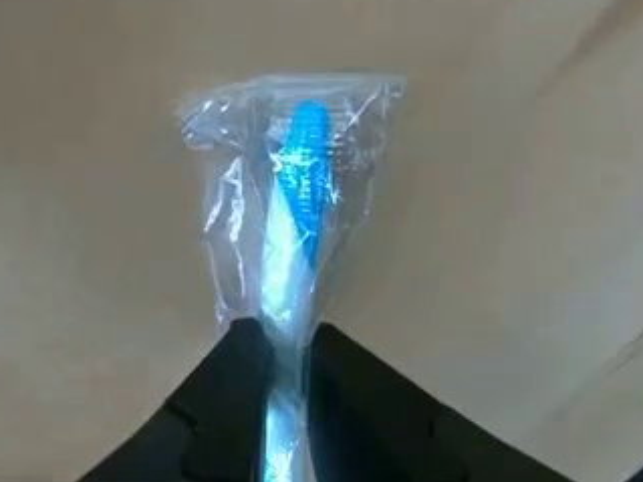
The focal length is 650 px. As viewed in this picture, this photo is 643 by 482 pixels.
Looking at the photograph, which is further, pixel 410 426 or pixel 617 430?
pixel 617 430

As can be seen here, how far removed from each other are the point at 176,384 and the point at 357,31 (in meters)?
0.067

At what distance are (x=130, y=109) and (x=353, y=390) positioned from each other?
4.6cm

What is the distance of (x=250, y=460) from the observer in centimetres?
6.3

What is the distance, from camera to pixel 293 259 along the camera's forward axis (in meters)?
0.103

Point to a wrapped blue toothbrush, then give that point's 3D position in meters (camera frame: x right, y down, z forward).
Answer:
(295, 196), at (-0.004, -0.007, 0.100)

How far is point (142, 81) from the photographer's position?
0.083 metres

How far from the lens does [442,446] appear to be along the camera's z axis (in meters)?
0.067

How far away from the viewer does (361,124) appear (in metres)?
0.101

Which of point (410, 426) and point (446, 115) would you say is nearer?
point (410, 426)

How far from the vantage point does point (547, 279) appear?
13.9cm

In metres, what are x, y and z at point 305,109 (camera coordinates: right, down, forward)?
(-0.003, -0.019, 0.096)

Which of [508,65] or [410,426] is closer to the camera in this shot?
[410,426]

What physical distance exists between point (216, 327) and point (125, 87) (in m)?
0.046

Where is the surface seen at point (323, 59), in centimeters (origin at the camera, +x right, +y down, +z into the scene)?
(0.0, -2.5, 9.3)

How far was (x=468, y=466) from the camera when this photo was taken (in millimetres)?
63

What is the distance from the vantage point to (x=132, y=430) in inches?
4.59
